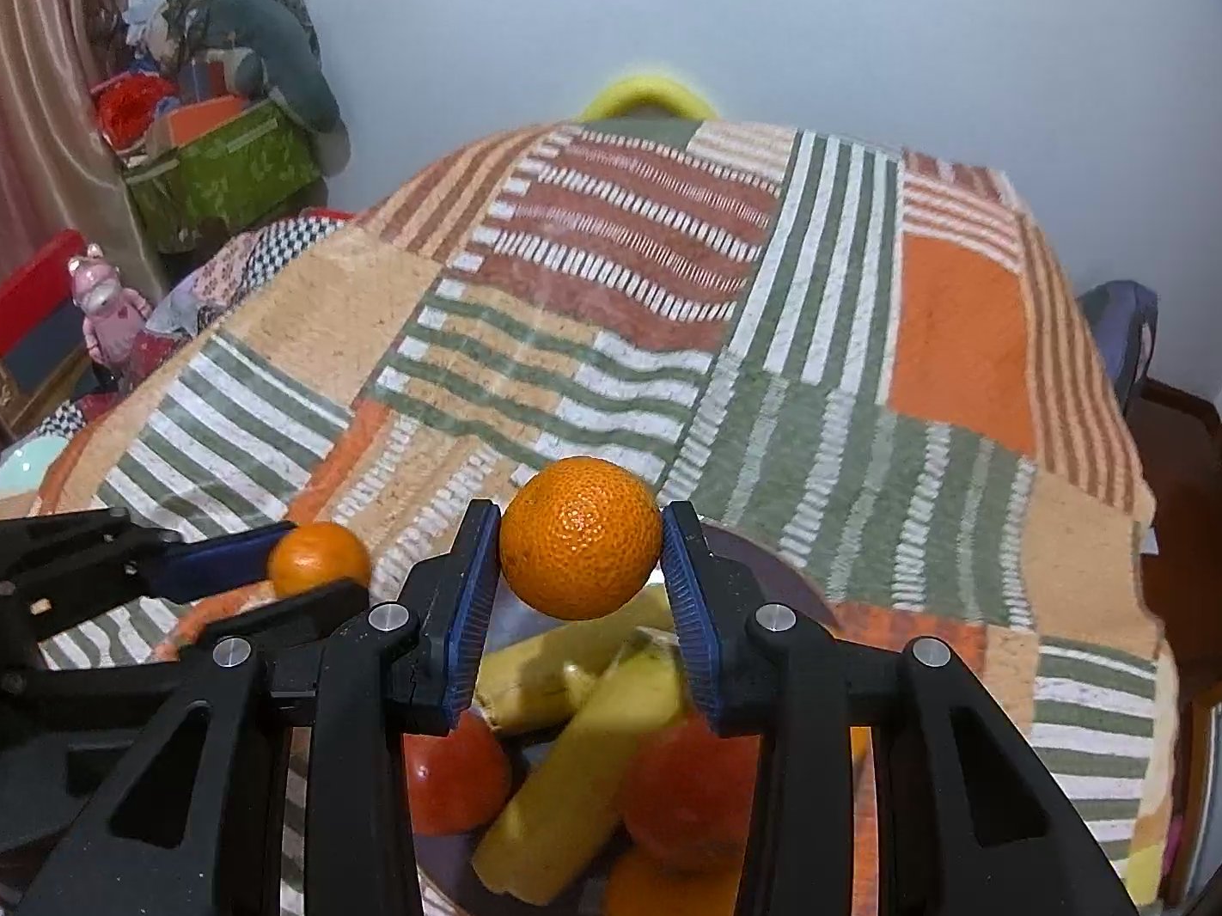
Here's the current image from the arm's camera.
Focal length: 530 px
Does the stickered orange @ <583, 527> have a width larger than 2 cm?
Answer:
yes
Could you estimate how far the tomato @ <455, 775> is from the camera in centimetres?
Answer:
13.3 cm
Along the viewing direction, how far away is the stickered orange @ <583, 527> in centimetres?
Answer:
10.5 cm
